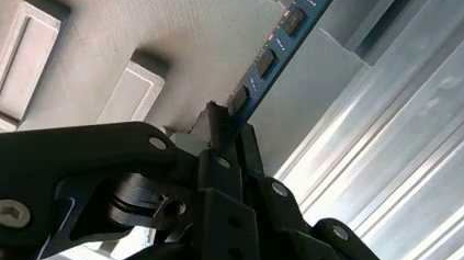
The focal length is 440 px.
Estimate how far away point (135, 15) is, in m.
0.181
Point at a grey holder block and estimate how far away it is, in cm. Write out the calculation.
Location: (31, 42)
Opposite edges: (3, 54), (44, 71)
Size in the image = √((44 − 3)² + (71 − 54)²) = 44 px
Real size ≈ 1.7 cm
Distance = focal length × real size ÷ size in the image = 440 × 1.7 ÷ 44 = 17.0 cm
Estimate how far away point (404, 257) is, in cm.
25.5
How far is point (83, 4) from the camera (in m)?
0.178
